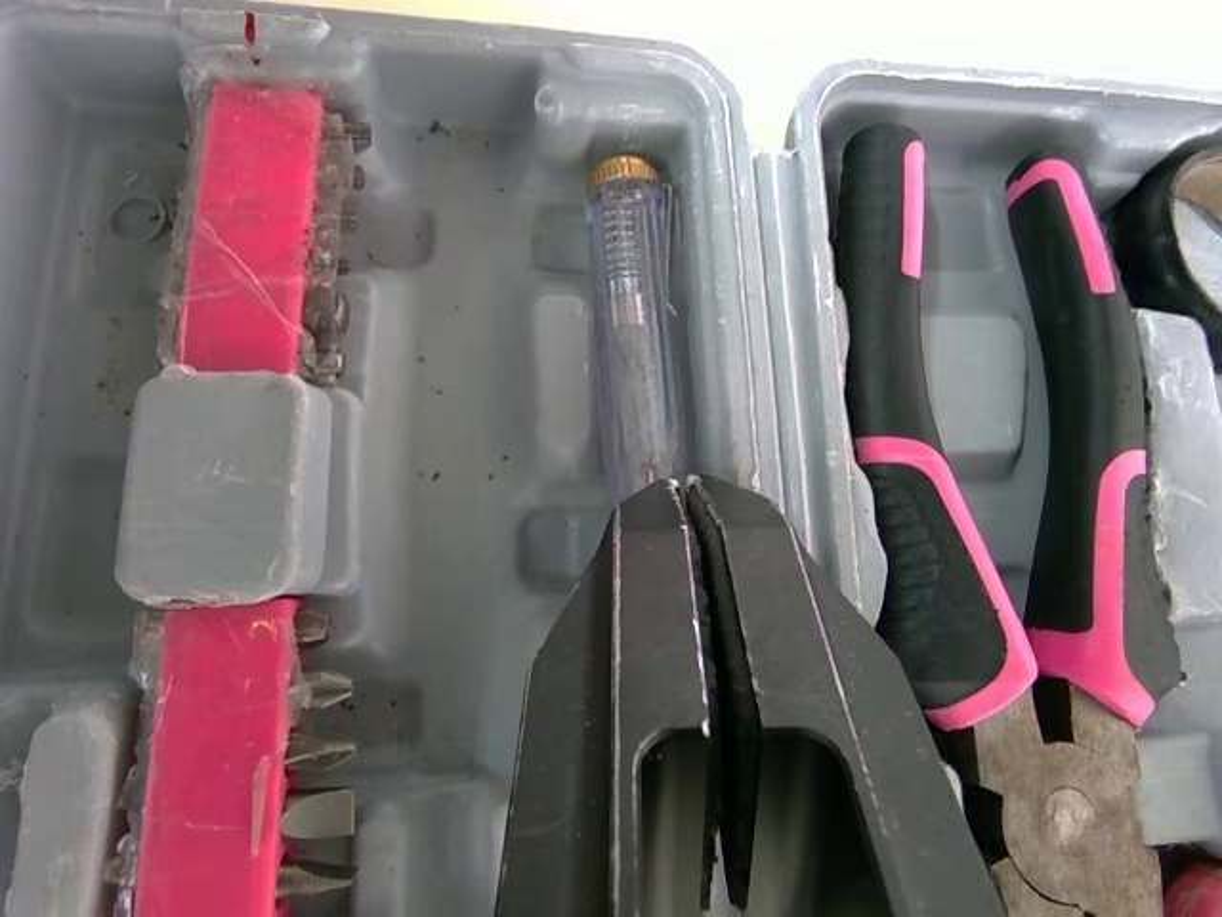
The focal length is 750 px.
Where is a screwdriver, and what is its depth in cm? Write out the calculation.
Pixel: (625, 211)
Edges: (594, 328), (672, 322)
Apparent size = √((672 - 594)² + (328 - 322)²) = 78 px
Actual size ≈ 1.2 cm
Depth = focal length × actual size / apparent size = 750 × 1.2 / 78 = 11.5 cm
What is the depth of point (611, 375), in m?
0.110
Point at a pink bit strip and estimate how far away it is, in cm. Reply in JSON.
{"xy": [875, 449], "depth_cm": 11.0}
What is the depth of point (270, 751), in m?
0.091
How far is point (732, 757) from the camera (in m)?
0.060
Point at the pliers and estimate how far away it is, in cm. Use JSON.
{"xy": [1041, 749], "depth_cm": 10.3}
